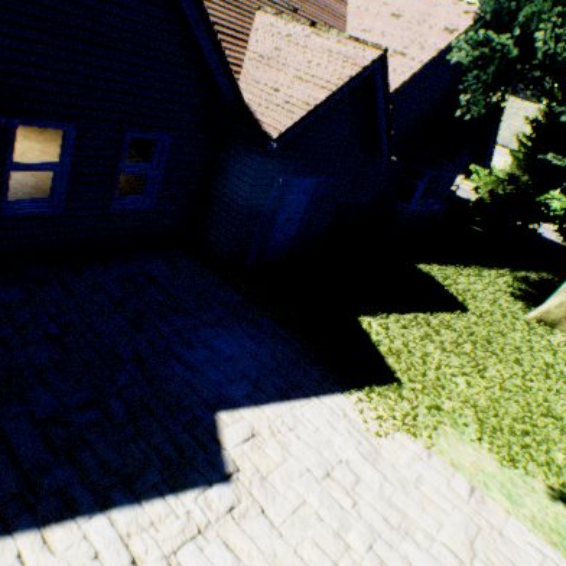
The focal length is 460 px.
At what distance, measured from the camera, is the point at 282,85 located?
9263mm

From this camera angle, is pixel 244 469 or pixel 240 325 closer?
pixel 244 469

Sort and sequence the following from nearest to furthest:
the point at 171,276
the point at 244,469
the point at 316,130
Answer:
1. the point at 244,469
2. the point at 171,276
3. the point at 316,130

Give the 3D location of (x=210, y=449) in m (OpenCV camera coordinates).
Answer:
(-0.97, 2.14, 6.02)

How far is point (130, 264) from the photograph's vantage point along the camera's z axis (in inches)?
358

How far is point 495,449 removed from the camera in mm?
8381

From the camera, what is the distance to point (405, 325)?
37.3ft

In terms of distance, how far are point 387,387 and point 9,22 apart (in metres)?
8.23

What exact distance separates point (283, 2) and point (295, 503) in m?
12.3

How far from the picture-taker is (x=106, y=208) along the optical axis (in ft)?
28.1

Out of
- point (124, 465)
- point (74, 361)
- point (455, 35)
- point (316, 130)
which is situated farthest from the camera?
point (455, 35)

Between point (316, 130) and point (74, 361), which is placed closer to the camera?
point (74, 361)

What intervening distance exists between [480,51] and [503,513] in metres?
11.0

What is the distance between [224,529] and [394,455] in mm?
3141

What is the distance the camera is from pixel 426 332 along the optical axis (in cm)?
1133

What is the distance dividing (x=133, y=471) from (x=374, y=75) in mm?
8895

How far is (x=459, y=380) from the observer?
1007 centimetres

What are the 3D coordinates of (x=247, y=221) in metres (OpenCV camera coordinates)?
(-0.83, -1.40, 10.29)

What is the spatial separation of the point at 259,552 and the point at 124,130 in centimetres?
679

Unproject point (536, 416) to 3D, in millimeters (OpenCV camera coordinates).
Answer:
(4996, 2628, 9856)

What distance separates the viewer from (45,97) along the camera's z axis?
6.58 meters

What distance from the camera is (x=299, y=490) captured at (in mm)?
6047

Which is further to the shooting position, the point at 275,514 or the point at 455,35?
the point at 455,35
